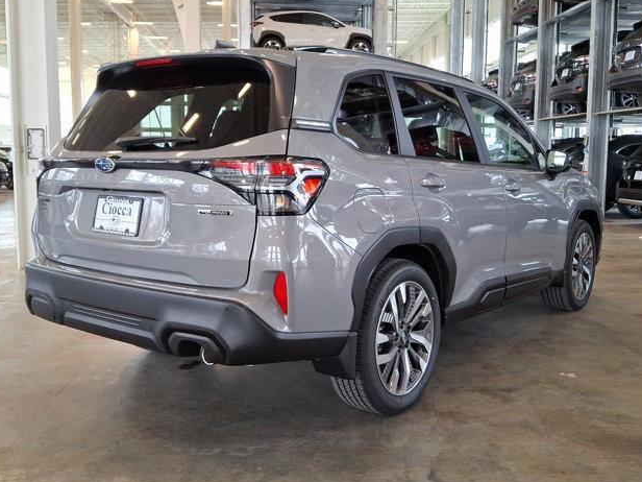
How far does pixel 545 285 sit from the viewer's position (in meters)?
4.22

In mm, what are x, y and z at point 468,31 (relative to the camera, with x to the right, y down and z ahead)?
(6545, -9275, 28303)

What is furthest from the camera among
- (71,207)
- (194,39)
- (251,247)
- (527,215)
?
(194,39)

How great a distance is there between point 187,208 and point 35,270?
0.93 m

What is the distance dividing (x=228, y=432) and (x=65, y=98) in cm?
4895

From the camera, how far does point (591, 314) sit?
15.7 feet

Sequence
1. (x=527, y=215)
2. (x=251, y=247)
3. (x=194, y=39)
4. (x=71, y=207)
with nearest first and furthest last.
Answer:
(x=251, y=247), (x=71, y=207), (x=527, y=215), (x=194, y=39)

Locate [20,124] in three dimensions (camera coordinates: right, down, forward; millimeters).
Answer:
(-2954, -1142, 6277)

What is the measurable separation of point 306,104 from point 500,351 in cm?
221

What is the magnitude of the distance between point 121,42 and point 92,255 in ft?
119

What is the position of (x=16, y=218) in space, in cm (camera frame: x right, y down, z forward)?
(-306, -22, 641)

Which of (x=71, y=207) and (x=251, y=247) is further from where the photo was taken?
(x=71, y=207)

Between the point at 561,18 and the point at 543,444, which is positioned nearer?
the point at 543,444

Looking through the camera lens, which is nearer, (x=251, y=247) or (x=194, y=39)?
(x=251, y=247)

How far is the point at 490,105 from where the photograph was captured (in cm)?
384

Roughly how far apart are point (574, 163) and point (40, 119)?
4952 mm

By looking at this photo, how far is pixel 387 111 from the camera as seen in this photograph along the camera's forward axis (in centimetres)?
294

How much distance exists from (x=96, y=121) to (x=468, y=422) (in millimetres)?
2160

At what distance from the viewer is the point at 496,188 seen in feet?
11.6

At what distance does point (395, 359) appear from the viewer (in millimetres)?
2893

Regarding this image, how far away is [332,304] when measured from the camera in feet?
8.07

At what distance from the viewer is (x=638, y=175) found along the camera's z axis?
9.71m

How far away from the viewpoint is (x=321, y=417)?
2908 millimetres
